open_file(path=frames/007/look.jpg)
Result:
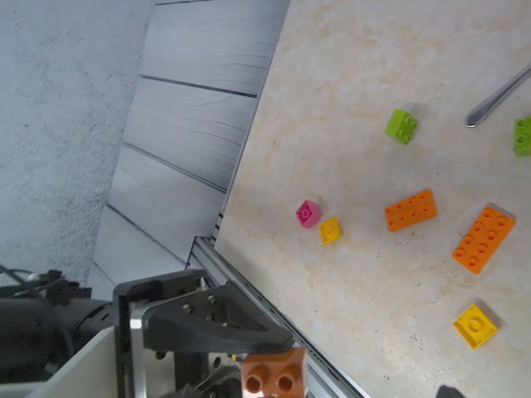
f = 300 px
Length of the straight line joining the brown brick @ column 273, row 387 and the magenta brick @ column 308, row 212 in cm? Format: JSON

{"answer_cm": 35}

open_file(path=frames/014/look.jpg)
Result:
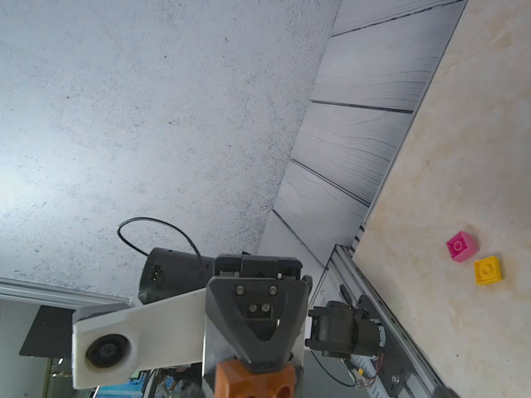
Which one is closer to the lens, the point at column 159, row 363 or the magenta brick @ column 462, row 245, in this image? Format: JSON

{"answer": "point at column 159, row 363"}

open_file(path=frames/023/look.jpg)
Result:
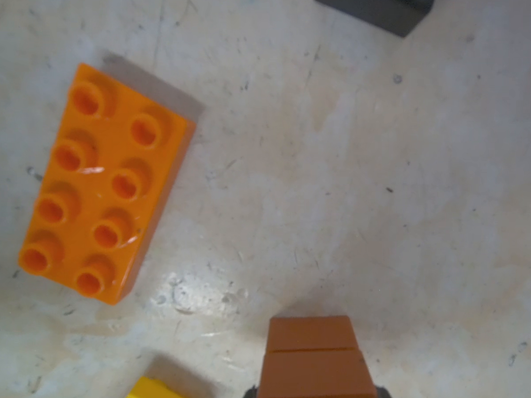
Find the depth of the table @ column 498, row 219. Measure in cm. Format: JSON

{"answer_cm": 10}

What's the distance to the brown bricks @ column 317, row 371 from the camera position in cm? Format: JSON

{"answer_cm": 8}

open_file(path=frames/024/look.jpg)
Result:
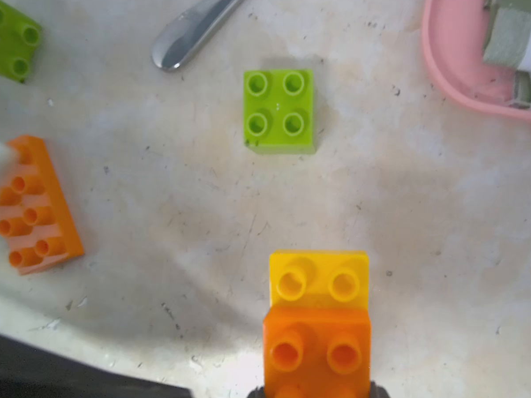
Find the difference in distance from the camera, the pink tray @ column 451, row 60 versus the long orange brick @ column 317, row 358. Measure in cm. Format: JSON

{"answer_cm": 5}

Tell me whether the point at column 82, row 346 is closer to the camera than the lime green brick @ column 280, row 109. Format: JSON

{"answer": false}

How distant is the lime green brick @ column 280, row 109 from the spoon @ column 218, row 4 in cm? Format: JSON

{"answer_cm": 7}

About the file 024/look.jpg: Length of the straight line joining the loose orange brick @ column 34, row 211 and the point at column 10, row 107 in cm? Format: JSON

{"answer_cm": 6}

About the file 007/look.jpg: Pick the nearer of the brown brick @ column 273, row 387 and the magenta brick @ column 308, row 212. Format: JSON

{"answer": "brown brick"}

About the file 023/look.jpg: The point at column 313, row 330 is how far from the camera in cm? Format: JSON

{"answer_cm": 10}

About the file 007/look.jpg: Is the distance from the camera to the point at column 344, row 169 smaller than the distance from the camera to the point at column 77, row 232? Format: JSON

{"answer": true}

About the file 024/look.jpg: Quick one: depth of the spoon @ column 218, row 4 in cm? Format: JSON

{"answer_cm": 16}

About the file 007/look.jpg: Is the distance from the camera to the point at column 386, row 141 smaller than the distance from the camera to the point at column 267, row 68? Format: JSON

{"answer": true}

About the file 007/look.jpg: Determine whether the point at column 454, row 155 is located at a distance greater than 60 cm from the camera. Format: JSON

{"answer": false}

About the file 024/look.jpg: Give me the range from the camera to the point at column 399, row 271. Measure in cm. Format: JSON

{"answer_cm": 14}

